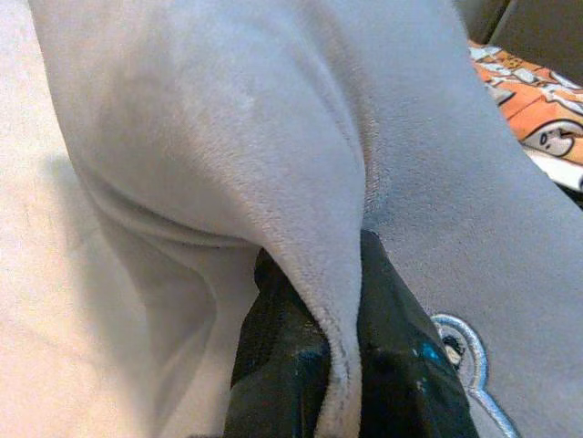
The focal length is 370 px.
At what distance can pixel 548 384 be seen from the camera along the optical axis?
85 millimetres

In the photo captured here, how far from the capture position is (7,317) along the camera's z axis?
23.5cm

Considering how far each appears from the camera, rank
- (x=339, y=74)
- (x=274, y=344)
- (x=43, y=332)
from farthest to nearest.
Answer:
(x=43, y=332)
(x=339, y=74)
(x=274, y=344)

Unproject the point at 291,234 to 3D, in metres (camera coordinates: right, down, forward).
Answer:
(-0.001, 0.003, 0.061)

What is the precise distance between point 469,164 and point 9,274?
0.300 m

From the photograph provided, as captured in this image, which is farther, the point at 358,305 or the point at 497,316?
the point at 497,316

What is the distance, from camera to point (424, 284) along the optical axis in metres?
0.095

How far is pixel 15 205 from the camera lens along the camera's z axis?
1.000 ft

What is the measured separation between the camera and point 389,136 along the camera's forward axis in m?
0.094

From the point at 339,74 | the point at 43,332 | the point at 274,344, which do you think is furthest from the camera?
the point at 43,332

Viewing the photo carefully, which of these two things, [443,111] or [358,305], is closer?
[358,305]

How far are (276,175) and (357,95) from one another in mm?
40

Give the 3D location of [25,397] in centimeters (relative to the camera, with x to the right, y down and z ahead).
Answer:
(-15.1, 10.0, 20.5)

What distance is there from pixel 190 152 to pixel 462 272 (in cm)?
7.5

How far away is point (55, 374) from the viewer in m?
0.215

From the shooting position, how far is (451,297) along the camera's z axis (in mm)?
94

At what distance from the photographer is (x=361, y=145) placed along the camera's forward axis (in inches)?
3.47

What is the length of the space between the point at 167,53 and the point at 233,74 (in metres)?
0.017

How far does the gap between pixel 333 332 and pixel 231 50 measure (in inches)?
2.12

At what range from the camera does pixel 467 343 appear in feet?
0.285

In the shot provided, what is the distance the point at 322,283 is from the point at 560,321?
7.2 cm

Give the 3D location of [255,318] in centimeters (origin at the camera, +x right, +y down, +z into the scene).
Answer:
(-0.7, 1.7, 6.2)
